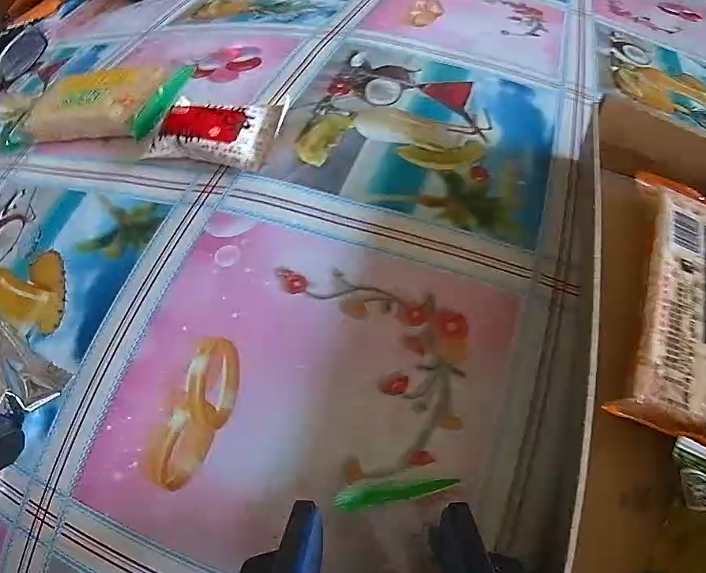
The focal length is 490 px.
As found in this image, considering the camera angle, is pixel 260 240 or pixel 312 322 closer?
pixel 312 322

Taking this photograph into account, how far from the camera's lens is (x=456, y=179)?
0.676ft

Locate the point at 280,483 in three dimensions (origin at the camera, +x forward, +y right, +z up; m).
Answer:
(0.140, -0.023, -0.060)

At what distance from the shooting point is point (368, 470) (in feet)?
0.46

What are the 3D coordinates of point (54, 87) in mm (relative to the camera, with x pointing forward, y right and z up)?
(245, -183, 135)

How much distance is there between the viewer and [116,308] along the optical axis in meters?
0.18

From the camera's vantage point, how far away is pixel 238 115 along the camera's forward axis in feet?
0.68

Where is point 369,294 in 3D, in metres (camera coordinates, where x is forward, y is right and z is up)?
(0.175, 0.006, -0.003)

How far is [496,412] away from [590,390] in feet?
0.14

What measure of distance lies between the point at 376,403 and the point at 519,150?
142 mm

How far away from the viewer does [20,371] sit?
0.15 meters

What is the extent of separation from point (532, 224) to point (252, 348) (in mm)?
122

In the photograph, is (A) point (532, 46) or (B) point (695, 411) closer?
(B) point (695, 411)

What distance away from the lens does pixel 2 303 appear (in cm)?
18.4

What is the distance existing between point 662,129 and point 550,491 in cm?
16.6

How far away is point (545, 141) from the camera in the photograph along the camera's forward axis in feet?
0.73

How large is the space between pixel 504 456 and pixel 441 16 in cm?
29.0

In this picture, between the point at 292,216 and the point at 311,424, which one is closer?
the point at 311,424

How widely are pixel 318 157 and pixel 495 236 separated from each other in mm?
85

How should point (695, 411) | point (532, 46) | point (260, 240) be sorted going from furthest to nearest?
point (532, 46), point (260, 240), point (695, 411)

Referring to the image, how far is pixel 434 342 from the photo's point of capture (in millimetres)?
164

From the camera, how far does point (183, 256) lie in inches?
7.38

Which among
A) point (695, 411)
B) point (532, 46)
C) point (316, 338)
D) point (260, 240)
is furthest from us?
point (532, 46)
